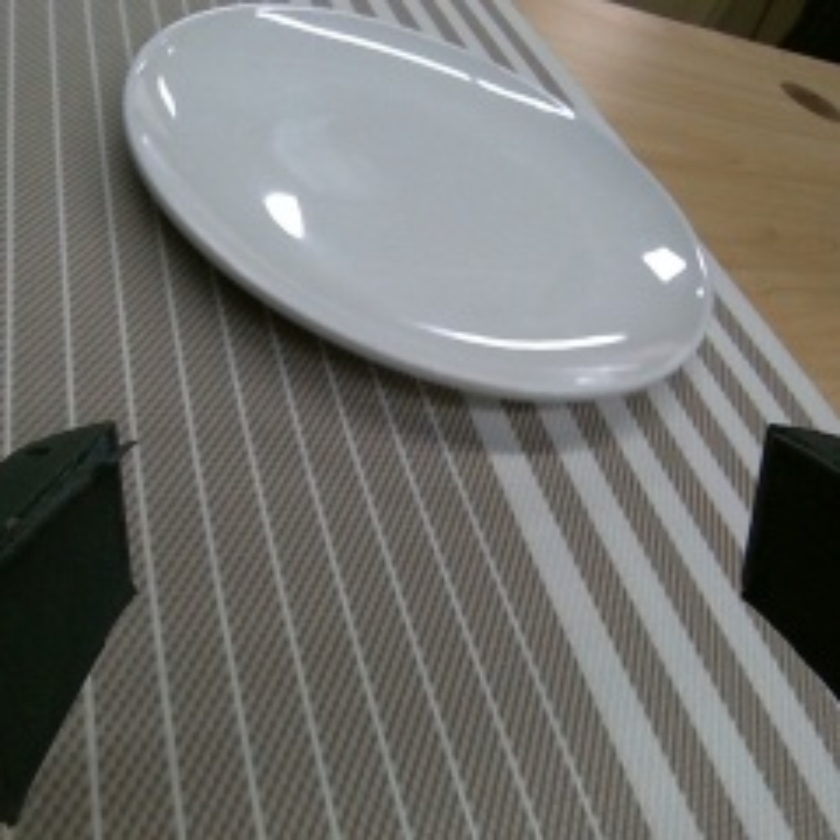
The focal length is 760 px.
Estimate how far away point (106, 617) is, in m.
0.083
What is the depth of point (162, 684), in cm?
13.8
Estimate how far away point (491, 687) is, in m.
0.158
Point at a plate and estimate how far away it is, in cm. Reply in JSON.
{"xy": [418, 194], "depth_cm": 26.5}
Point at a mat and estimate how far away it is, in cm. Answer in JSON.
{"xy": [330, 596], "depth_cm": 15.9}
